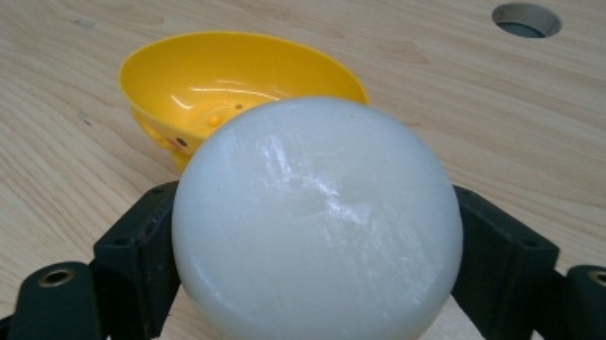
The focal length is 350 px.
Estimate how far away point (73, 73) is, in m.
0.270
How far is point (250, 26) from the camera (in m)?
0.291
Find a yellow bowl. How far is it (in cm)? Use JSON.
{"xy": [220, 85], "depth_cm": 20.0}
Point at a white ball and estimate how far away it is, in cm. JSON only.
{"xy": [315, 239], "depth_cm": 6.2}
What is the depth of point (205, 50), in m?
0.193
